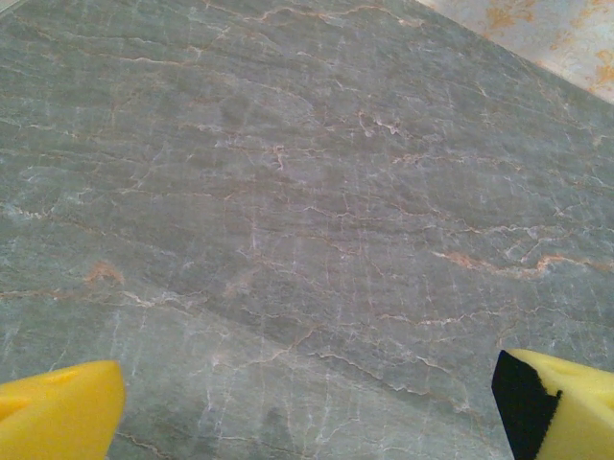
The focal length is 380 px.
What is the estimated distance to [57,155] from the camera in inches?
9.23

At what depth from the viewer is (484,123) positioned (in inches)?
14.23

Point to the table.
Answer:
(307,192)

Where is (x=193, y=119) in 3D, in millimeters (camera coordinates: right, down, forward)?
(-79, -81, 274)

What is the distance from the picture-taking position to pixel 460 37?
1.384 feet

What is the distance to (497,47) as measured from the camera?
43.5 cm

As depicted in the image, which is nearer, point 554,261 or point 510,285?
point 510,285

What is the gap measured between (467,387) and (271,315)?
13.2 centimetres

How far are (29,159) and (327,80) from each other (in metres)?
0.23

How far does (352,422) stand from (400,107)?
0.858 ft

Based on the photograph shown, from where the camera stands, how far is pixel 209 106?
0.28 m

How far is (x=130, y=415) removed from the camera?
18.3 cm

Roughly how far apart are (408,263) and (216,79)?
205mm

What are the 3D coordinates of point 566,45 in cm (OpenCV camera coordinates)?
(29.6, -20.8, 41.9)

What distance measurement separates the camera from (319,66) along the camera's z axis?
1.106 ft

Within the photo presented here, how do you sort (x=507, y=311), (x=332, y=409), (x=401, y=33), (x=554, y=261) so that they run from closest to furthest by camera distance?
1. (x=332, y=409)
2. (x=507, y=311)
3. (x=554, y=261)
4. (x=401, y=33)

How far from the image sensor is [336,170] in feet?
0.94

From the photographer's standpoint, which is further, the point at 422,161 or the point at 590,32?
the point at 590,32
